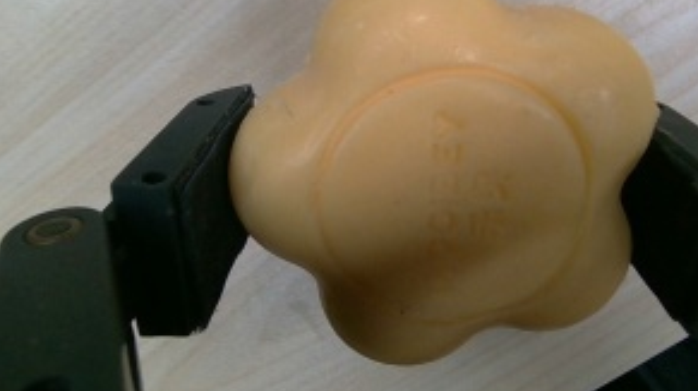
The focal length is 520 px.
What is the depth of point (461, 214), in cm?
7.6
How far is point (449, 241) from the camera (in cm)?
7.7
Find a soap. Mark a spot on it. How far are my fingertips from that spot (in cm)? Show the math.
Where the fingertips would meet: pixel (435, 159), depth: about 11.4 cm
Soap: pixel (435, 157), depth: about 7.3 cm
Forward = object depth - fingertip depth = 7.3 - 11.4 = -4.1 cm
Right of the fingertips: about -0.3 cm
Down from the fingertips: about -0.3 cm
Straight-line distance = sqrt(forward^2 + right^2 + down^2) = sqrt((-4.1)^2 + (-0.3)^2 + (-0.3)^2) = 4.1 cm
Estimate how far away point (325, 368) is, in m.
0.145
